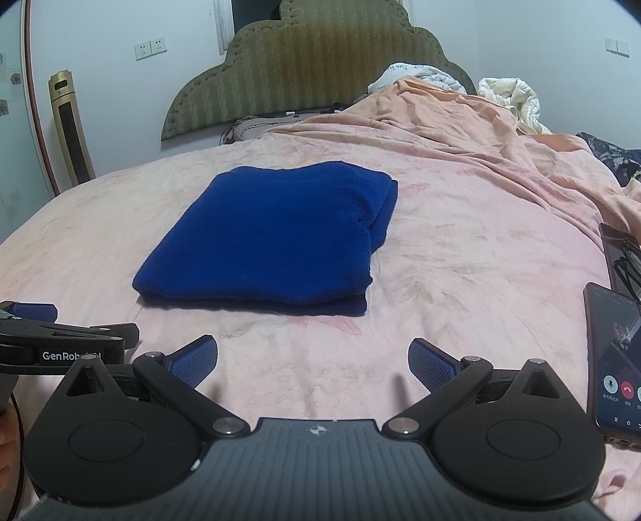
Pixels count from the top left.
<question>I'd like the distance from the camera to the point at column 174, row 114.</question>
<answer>About 125.7 centimetres from the camera.</answer>
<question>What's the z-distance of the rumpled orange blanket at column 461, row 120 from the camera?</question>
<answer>60.1 centimetres, roughly.</answer>
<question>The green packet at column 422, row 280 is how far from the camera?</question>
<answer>I can't tell, because I don't see any green packet.</answer>
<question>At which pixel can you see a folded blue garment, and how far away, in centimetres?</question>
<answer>column 277, row 237, 25.7 centimetres</answer>
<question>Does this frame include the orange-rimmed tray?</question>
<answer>no</answer>
